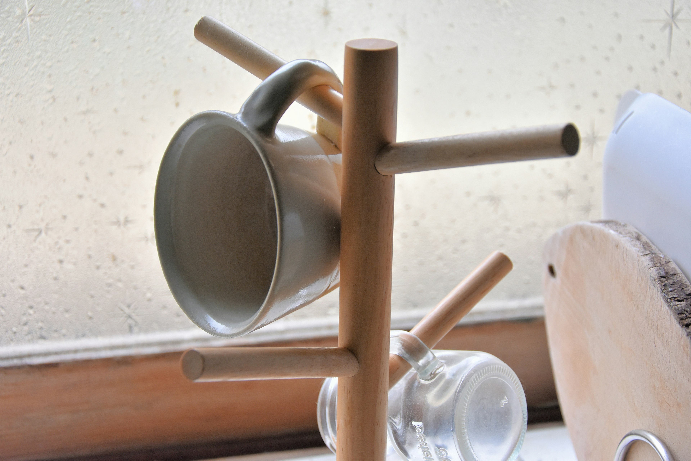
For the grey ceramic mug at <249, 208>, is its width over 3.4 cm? Yes.
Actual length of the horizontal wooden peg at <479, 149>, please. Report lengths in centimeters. About 7.5 cm.
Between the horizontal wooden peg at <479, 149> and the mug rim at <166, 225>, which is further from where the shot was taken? The mug rim is further.
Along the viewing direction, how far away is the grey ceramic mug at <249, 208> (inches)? 15.5 in from the camera.
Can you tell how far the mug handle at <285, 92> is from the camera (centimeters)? I'd say 34.6 cm.
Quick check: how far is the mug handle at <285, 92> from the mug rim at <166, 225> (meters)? 0.079 m
